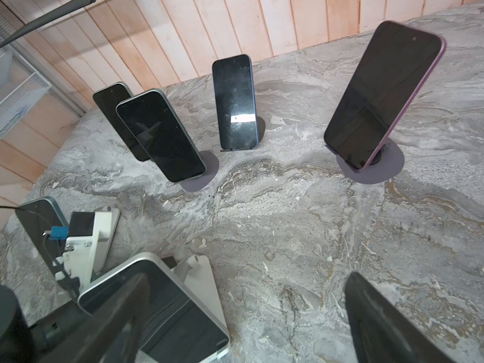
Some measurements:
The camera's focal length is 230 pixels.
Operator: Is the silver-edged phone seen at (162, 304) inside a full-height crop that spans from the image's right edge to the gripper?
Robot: No
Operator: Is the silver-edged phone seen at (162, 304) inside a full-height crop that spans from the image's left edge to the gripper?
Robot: Yes
